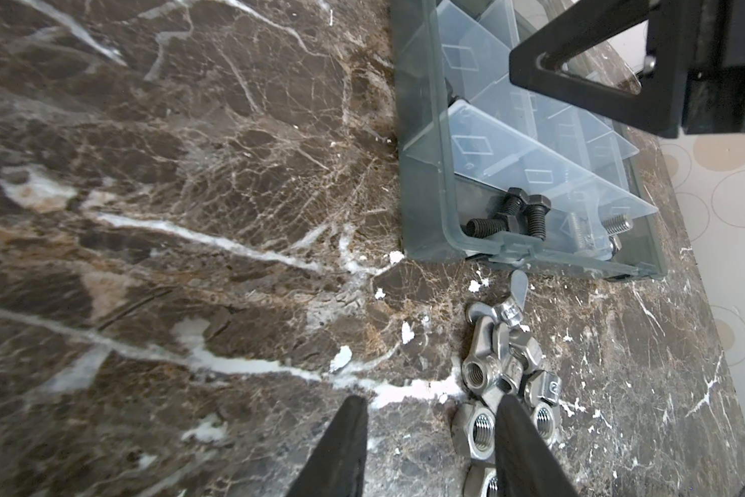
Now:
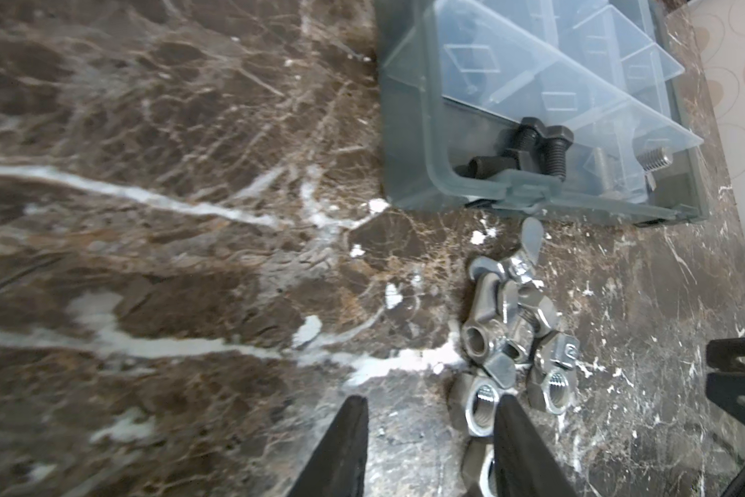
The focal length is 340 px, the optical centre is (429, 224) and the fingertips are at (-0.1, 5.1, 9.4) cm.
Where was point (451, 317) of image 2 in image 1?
[453, 353]
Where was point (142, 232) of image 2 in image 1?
[226, 273]
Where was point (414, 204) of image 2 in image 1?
[426, 256]
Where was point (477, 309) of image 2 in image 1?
[475, 347]
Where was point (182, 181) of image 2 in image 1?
[255, 234]
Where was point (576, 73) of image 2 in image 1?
[551, 157]
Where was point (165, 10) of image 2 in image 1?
[250, 106]
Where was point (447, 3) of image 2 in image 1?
[458, 110]
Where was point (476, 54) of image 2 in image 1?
[475, 141]
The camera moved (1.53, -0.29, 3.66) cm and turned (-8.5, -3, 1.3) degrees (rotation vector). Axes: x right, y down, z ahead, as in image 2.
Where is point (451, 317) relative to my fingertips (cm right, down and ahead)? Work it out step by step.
In image 1: (453, 353)
Lens distortion: small
With the camera's turn undone = (453, 353) rotated by (8.5, 3, -1.3) degrees = (472, 298)
Disparity in x = 472 - 451 = 21 px
Pixels from centre = 472 - 429 = 43 px
Depth = (focal length · move right - pixels from centre · move ahead) / disparity = (340 · 1.53 - 43 · 3.66) / 21 = (520.2 - 157.38) / 21 = 362.82 / 21 = 17.3 cm
Right of the camera ≈ 1.1 cm
Down from the camera ≈ 4.4 cm
Offset = (right, down, depth) - fingertips = (1.1, 4.4, 17.3) - (-0.1, 5.1, 9.4) = (1.2, -0.7, 7.9) cm
Would the fingertips close on that exact spot? no
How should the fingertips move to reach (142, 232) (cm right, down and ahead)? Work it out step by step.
In image 1: (226, 273)
Lens distortion: small
With the camera's turn undone = (226, 273) rotated by (8.5, 3, -1.3) degrees = (252, 226)
Disparity in x = 252 - 142 = 110 px
Pixels from centre = 252 - 429 = -177 px
Depth = (focal length · move right - pixels from centre · move ahead) / disparity = (340 · 1.53 - (-177) · 3.66) / 110 = (520.2 - (-647.82)) / 110 = 1168.02 / 110 = 10.6 cm
Right of the camera = (x - centre x) · depth / focal length = (142 - 429) · 10.6 / 340 = -8.9 cm
Down from the camera = (y - centre y) · depth / focal length = (232 - 224) · 10.6 / 340 = 0.2 cm
Offset = (right, down, depth) - fingertips = (-8.9, 0.2, 10.6) - (-0.1, 5.1, 9.4) = (-8.8, -4.9, 1.2) cm
Would the fingertips close on that exact spot? no
